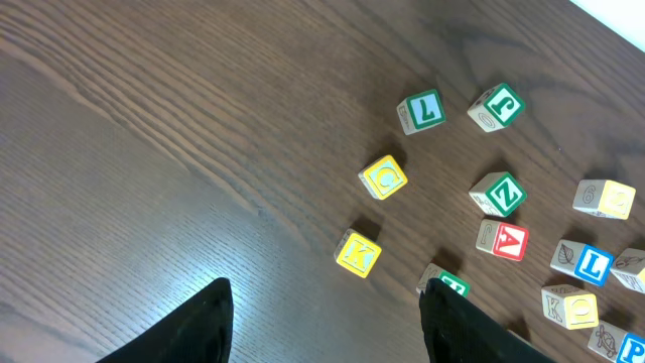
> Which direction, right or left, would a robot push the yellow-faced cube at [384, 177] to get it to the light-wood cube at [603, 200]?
Right
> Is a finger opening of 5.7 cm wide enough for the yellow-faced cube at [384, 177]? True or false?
True
